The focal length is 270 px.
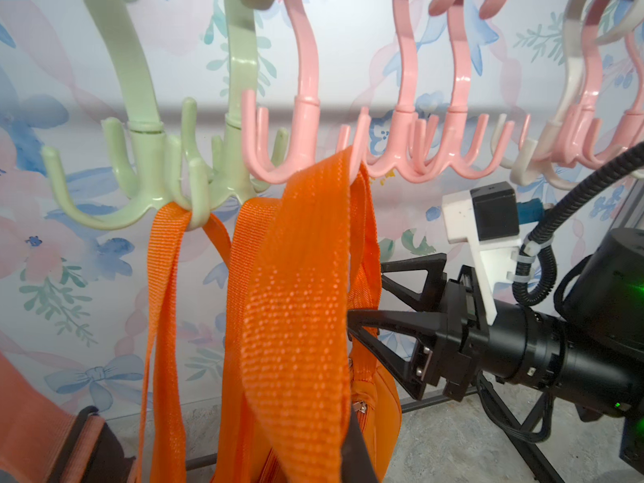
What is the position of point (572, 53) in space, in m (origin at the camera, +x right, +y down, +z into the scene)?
(0.167, -0.116, 0.174)

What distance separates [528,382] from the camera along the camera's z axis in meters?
0.199

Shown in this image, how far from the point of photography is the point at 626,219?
0.567m

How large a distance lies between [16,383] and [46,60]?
31.0 cm

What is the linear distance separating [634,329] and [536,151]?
119 millimetres

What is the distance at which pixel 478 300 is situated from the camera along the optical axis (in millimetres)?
215

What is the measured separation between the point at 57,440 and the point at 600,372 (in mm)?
328

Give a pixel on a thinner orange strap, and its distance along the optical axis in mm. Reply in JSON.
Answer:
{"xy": [162, 272], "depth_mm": 133}

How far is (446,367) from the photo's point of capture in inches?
7.61

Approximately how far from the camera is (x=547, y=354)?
0.190m

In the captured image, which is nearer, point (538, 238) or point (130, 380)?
point (538, 238)

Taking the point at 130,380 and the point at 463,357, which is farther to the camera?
the point at 130,380

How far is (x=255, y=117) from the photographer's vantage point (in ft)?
0.404

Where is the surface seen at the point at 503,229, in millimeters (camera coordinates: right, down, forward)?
(122, -7, 176)

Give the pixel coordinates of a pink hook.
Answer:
(307, 137)

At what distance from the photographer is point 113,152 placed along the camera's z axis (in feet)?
0.469

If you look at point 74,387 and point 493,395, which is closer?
point 74,387

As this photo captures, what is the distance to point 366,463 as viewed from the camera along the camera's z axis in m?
0.061

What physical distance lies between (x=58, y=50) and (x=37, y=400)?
319mm

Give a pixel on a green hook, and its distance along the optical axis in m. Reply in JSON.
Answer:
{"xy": [148, 168], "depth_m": 0.140}
